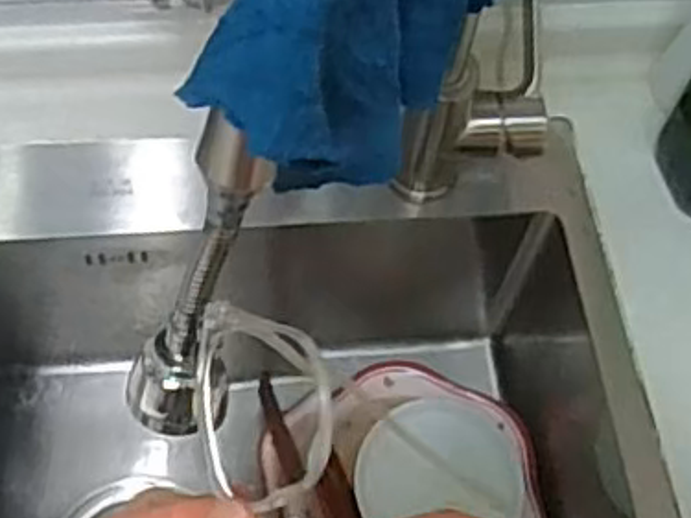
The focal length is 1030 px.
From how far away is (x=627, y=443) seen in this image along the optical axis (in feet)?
2.059

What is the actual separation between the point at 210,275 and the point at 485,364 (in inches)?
17.46

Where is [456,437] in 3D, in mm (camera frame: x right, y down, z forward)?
(76, 123, 745)

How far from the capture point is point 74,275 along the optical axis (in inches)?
30.88

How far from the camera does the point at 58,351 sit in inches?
31.01

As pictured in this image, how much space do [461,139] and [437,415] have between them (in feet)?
0.715

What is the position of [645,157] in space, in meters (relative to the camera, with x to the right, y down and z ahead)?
(0.206, -0.071, 0.720)

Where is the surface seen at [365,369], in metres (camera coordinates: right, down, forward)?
(0.014, 0.081, 0.793)

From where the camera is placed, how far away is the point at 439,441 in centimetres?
74.5

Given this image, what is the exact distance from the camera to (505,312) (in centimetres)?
78.9

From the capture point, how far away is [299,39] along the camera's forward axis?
0.318 m

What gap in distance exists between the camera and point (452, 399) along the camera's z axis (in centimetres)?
76.6

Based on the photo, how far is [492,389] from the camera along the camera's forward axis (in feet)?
2.664

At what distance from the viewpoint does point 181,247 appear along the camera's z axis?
2.627 feet
